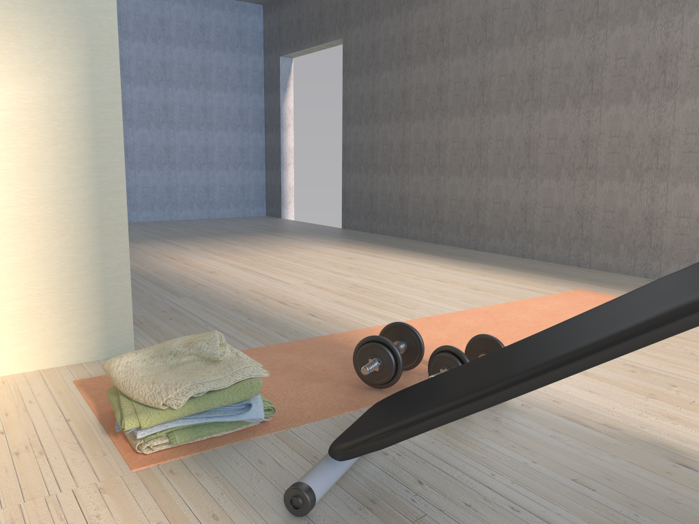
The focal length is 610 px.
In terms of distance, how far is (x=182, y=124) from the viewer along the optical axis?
7555 millimetres

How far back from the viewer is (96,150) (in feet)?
7.00

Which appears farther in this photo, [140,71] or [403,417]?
[140,71]

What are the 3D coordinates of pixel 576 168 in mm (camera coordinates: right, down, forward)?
(1610, -661, 4294)

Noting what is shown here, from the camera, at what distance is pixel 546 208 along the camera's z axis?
453 cm

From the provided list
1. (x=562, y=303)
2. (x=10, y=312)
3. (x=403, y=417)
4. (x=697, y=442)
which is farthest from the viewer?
(x=562, y=303)

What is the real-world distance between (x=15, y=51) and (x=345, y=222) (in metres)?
4.92

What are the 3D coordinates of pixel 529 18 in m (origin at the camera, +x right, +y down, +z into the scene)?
(1.34, -1.81, 4.51)

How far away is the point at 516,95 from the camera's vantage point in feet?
15.3

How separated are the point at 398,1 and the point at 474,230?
7.68ft

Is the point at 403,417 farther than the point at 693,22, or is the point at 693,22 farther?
the point at 693,22

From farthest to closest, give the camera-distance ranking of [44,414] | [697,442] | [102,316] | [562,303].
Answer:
[562,303] → [102,316] → [44,414] → [697,442]

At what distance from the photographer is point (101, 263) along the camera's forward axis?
7.20 feet

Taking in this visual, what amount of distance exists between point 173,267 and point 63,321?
6.79 feet

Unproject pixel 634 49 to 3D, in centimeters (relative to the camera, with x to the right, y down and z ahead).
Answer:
(182, -136, 387)

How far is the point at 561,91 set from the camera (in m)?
4.34

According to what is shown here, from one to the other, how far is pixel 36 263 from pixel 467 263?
10.1 ft

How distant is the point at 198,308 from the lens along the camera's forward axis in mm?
3047

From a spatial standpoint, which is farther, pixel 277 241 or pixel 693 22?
pixel 277 241

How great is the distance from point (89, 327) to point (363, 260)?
262cm

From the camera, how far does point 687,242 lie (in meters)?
3.70

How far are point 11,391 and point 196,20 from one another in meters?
6.56

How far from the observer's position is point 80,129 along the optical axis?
2.09 meters
